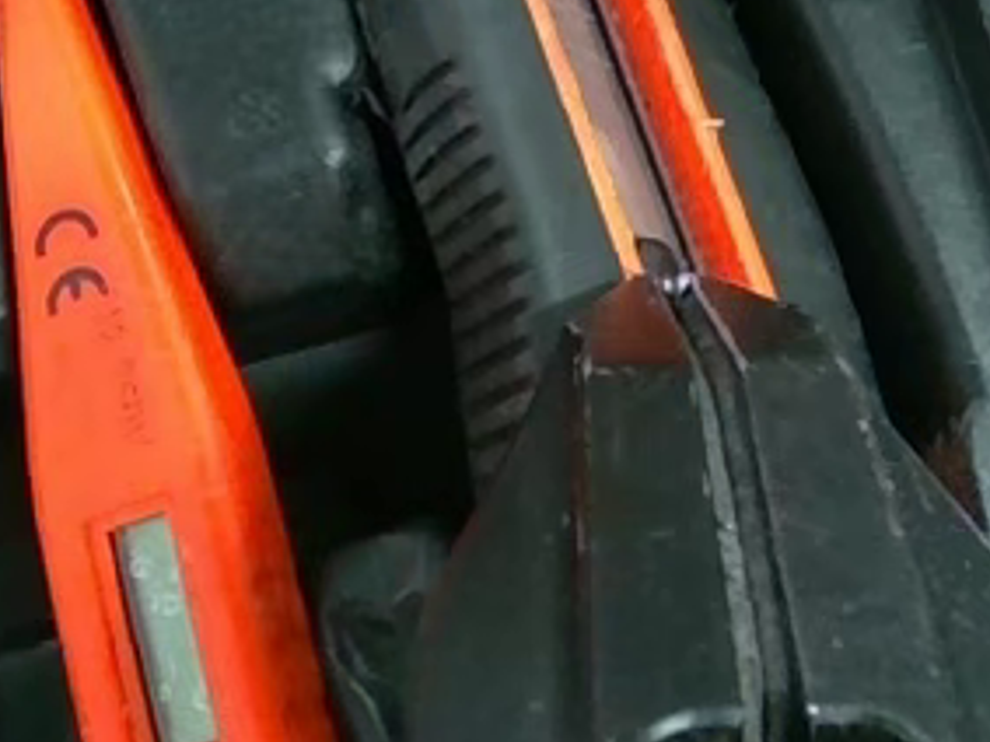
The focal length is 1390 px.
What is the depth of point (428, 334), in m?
0.12
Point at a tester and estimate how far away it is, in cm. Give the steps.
Pixel: (127, 568)
Endpoints: (29, 421), (238, 376)
Span in the image = √((238 - 29)² + (421 - 376)²) = 214 px
Real span ≈ 1.6 cm
Depth = focal length · real span / span in the image = 1390 · 1.6 / 214 = 10.4 cm
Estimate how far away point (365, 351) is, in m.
0.12
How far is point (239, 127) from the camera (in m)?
0.11
